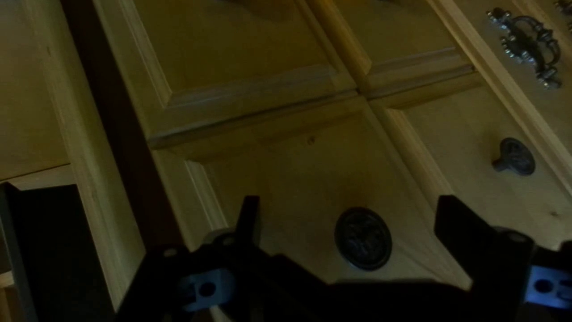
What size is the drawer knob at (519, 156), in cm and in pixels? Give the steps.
Actual size ≈ 2.6 cm
Edge pixels: (500, 153), (534, 159)
Size in the image = √((534 - 500)² + (159 - 153)²) = 35 px
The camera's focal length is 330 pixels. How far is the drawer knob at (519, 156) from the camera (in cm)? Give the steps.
Distance from the camera = focal length × actual size / size in the image = 330 × 2.6 / 35 = 24.5 cm
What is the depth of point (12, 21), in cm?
24.0
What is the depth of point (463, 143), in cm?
24.8
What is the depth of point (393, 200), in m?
0.206
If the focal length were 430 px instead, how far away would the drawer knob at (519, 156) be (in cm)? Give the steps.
Distance from the camera = focal length × actual size / size in the image = 430 × 2.6 / 35 = 31.9 cm
